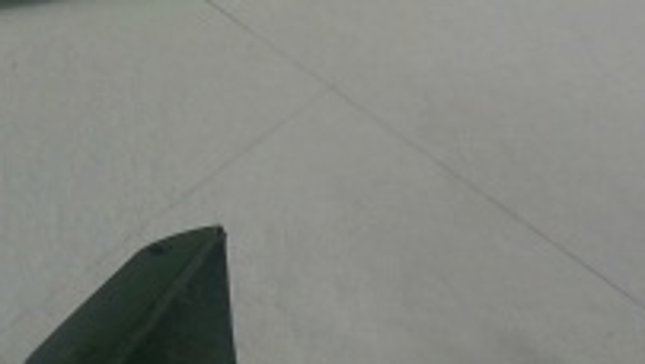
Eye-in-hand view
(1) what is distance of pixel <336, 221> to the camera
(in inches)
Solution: ~6.0 in
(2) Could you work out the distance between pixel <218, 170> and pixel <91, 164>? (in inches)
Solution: ~1.2 in
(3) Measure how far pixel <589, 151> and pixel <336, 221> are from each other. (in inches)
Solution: ~2.5 in
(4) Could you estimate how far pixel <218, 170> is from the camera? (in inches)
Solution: ~6.5 in
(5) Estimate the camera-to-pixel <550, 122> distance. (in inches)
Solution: ~6.5 in
